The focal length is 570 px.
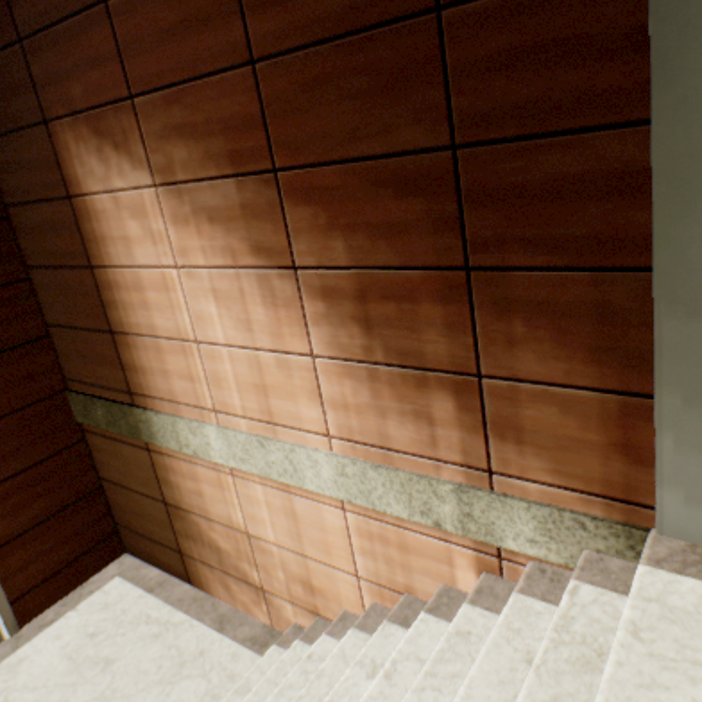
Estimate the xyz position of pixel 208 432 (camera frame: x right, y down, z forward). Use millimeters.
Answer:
(-960, 545, 4064)

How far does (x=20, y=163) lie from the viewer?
429 centimetres

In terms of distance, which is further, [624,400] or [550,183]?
[624,400]

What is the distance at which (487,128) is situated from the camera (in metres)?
2.10

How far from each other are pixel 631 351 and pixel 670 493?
1.93ft

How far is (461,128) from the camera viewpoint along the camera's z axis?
7.09 feet

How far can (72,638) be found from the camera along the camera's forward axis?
16.2 feet

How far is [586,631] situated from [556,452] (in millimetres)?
681

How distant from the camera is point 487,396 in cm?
257

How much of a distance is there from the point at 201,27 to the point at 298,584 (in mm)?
3520

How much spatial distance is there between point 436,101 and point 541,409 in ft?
4.43

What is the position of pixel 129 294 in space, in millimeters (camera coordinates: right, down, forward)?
(-1514, -405, 4068)

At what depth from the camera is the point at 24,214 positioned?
4547mm

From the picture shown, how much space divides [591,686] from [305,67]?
2.66 m

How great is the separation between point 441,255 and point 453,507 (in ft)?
4.28

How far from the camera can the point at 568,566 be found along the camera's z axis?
8.62 ft

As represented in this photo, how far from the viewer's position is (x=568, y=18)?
1.79m

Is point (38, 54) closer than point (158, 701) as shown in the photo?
Yes

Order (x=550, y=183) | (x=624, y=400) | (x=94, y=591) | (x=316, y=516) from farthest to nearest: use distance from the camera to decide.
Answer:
1. (x=94, y=591)
2. (x=316, y=516)
3. (x=624, y=400)
4. (x=550, y=183)

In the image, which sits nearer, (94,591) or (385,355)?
(385,355)

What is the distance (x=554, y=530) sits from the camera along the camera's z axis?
2.60m

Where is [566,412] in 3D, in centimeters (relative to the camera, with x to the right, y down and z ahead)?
(91, 25, 236)

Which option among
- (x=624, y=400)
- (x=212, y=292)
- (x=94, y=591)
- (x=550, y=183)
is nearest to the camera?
(x=550, y=183)
